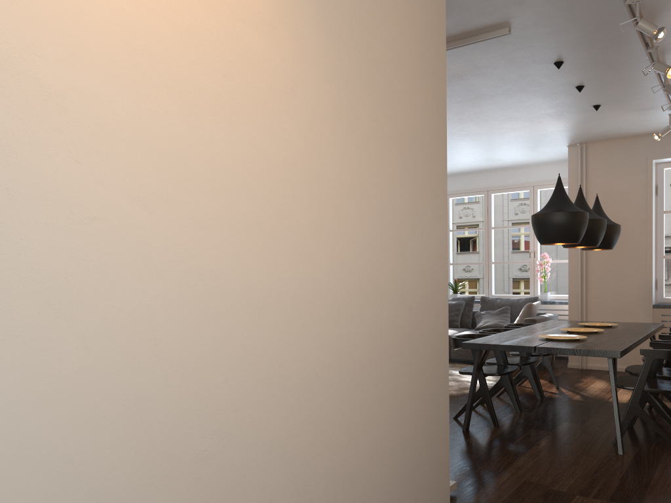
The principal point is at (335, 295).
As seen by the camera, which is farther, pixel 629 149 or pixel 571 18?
pixel 629 149

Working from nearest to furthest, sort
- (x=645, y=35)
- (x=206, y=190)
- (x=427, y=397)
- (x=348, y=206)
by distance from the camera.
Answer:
(x=206, y=190)
(x=348, y=206)
(x=427, y=397)
(x=645, y=35)

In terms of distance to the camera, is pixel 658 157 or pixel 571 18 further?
pixel 658 157

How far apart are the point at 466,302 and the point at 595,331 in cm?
342

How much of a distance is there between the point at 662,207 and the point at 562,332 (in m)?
3.01

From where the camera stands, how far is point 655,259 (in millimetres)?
6951

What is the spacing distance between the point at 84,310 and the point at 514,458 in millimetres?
3161

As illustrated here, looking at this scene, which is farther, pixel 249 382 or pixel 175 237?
pixel 249 382

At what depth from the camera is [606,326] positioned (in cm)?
548

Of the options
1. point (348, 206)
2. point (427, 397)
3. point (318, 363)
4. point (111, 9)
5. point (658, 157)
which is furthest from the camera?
point (658, 157)

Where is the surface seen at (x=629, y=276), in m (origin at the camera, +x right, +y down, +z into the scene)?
(3.50, -0.22, 6.90)

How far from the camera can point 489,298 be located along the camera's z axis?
8276 millimetres

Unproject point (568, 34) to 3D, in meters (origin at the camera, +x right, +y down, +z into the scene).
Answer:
(1.56, -1.75, 3.89)

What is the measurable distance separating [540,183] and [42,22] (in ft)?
26.6

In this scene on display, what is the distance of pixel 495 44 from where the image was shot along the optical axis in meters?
4.04

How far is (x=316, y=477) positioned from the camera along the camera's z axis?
192cm

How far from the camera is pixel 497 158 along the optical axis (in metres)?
7.99

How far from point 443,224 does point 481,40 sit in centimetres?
189

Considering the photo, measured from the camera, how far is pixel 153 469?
1390 mm

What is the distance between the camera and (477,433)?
4313 millimetres

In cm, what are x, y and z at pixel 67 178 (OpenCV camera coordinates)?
(-56, -24, 121)

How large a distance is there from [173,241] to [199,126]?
31 centimetres

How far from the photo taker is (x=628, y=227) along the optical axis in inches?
271
